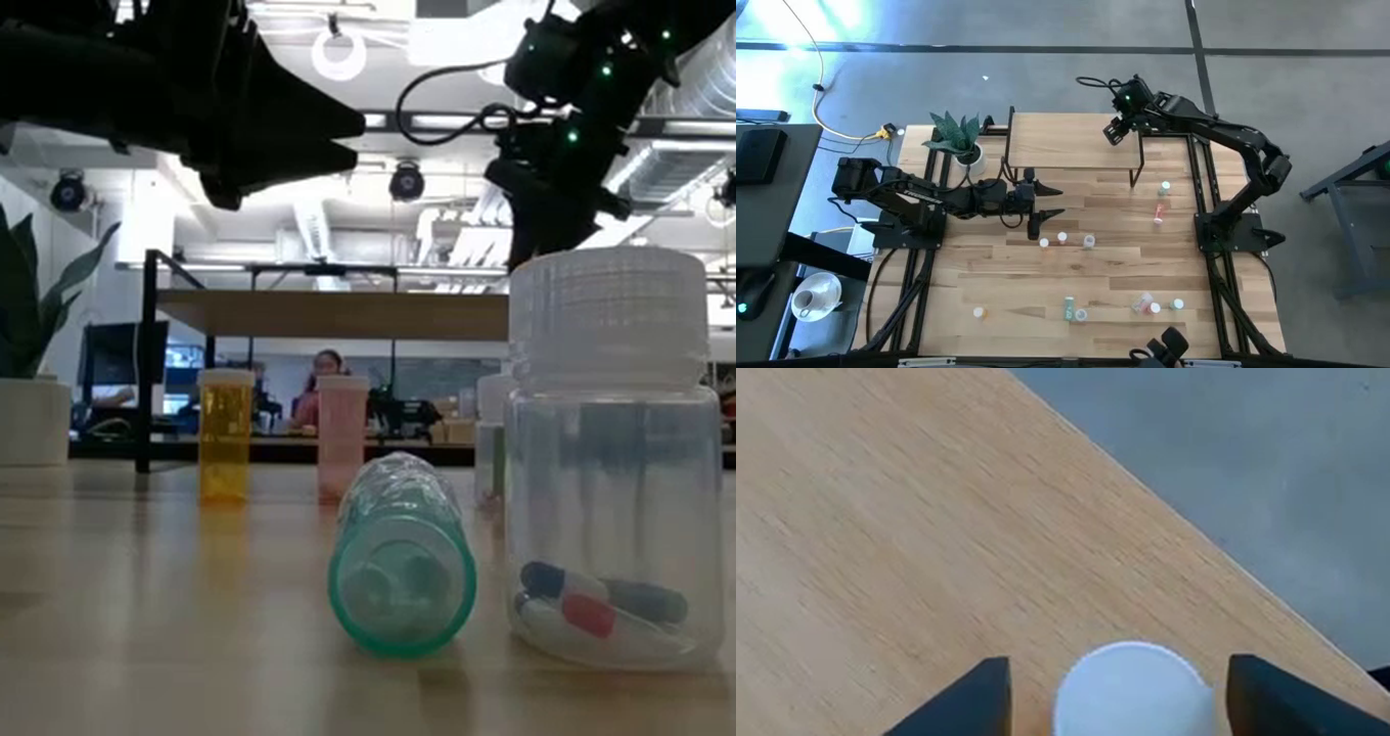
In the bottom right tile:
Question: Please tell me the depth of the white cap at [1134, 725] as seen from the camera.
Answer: Approx. 0.094 metres.

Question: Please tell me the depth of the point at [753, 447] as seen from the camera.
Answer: Approx. 0.170 metres.

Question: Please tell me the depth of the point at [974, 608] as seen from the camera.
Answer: Approx. 0.161 metres.

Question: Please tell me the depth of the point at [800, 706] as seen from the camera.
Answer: Approx. 0.149 metres.

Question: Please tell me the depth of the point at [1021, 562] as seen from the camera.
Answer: Approx. 0.167 metres.

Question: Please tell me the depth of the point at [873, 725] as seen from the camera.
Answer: Approx. 0.149 metres.

